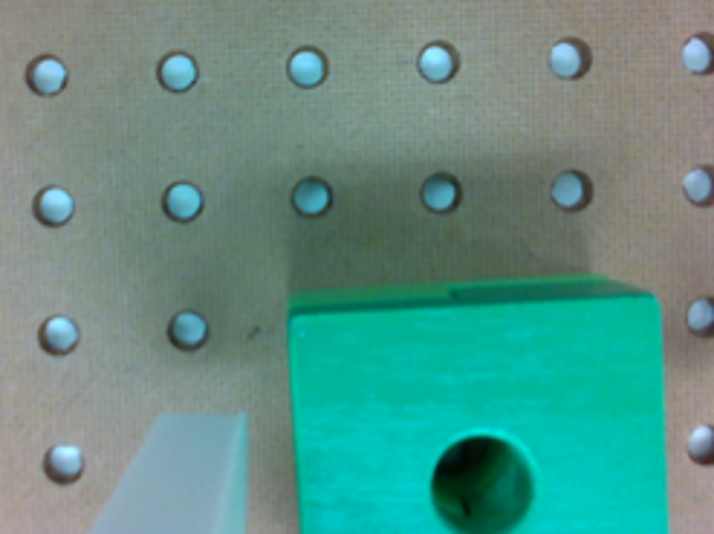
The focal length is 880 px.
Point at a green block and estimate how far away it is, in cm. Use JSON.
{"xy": [487, 414], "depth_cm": 13.9}
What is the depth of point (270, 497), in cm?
17.5
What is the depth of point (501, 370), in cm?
13.9
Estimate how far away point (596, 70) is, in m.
0.171
